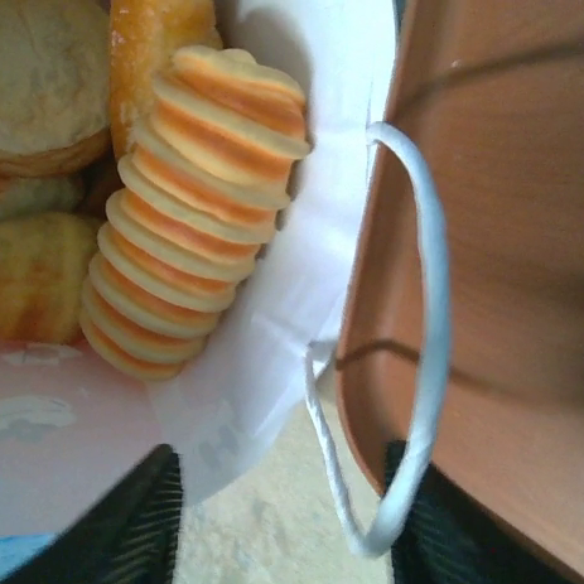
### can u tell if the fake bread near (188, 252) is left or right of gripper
Easy: left.

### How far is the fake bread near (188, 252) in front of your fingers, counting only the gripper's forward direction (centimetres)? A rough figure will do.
11 centimetres more.

